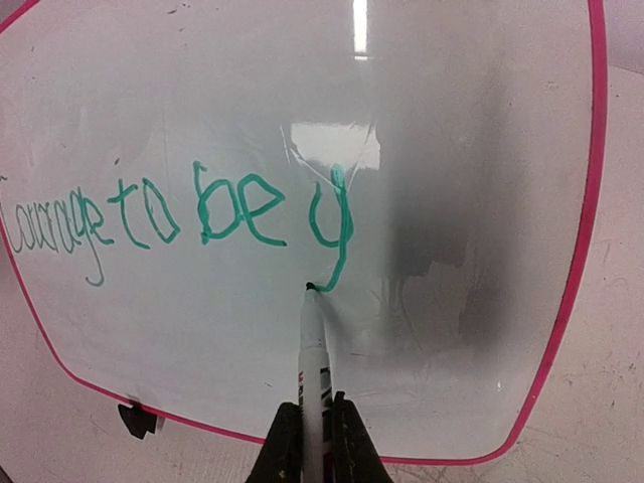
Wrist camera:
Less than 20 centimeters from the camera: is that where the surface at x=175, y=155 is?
Yes
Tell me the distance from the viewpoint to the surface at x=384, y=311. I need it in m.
Estimated at 0.13 meters.
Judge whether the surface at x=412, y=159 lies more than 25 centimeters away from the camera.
No
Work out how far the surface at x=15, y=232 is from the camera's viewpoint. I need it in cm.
It's about 18 centimeters away.
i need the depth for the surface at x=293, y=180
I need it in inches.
The depth is 5 inches.
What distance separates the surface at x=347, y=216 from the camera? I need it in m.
Maybe 0.12 meters.
